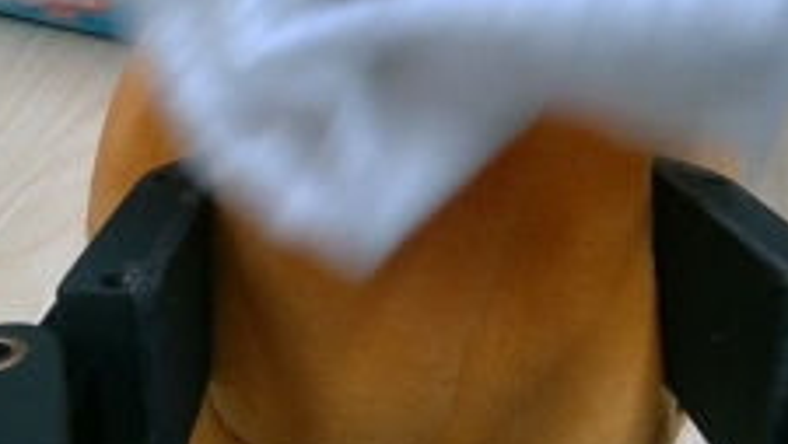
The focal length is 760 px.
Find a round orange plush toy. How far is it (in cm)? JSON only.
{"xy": [436, 431], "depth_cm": 8.4}
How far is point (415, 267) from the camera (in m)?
0.103
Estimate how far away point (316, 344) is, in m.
0.086
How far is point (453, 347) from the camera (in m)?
0.093
